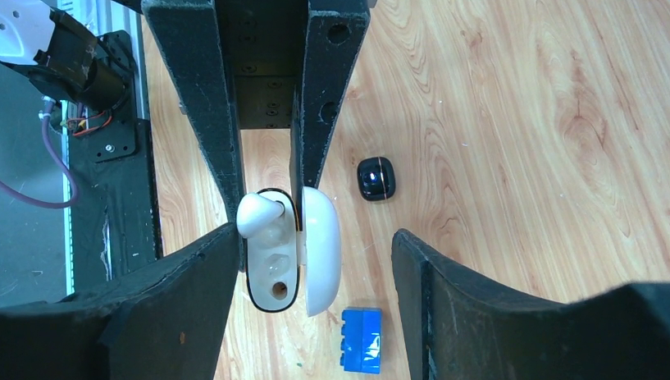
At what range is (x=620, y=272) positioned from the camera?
1.302ft

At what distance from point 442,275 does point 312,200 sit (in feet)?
0.216

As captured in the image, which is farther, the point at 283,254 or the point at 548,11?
the point at 548,11

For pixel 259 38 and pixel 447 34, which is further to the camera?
pixel 447 34

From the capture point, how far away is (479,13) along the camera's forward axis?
0.474 metres

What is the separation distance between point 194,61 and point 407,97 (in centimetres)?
38.1

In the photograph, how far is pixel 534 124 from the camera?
43.9 cm

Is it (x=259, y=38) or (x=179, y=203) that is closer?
(x=259, y=38)

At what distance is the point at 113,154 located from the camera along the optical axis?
48.1cm

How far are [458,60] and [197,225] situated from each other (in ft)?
1.334

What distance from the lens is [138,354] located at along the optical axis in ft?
0.227

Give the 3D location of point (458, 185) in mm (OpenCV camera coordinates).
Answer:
(151, -6, 434)

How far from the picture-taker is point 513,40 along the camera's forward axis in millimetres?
462

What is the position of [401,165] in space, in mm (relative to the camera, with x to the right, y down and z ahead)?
(84, -31, 446)

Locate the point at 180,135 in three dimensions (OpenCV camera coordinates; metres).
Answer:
(-0.216, -0.077, 0.487)

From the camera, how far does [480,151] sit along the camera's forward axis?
0.439 meters

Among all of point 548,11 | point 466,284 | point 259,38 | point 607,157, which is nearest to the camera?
point 466,284

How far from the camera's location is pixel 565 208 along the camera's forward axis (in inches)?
16.38

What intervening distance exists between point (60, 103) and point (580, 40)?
0.732 m

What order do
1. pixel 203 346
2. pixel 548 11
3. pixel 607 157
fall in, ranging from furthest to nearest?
pixel 548 11
pixel 607 157
pixel 203 346

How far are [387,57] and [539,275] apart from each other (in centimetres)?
33.0

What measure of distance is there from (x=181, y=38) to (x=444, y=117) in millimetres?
392

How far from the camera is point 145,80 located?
0.515 meters
